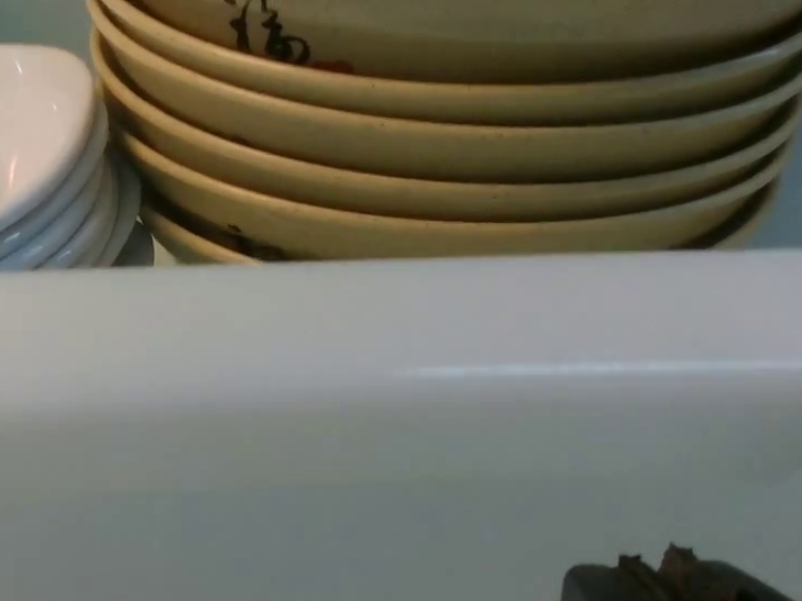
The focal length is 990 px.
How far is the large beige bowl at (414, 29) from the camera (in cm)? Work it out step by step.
True size ≈ 15.0 cm
Edges: (185, 30), (771, 30)
Size in pixels = 771 - 185 = 586 px
Depth = focal length * true size / size in pixels = 990 * 15.0 / 586 = 25.3 cm
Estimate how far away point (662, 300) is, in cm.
15.7
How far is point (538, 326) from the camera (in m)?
0.155
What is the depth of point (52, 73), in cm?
29.2
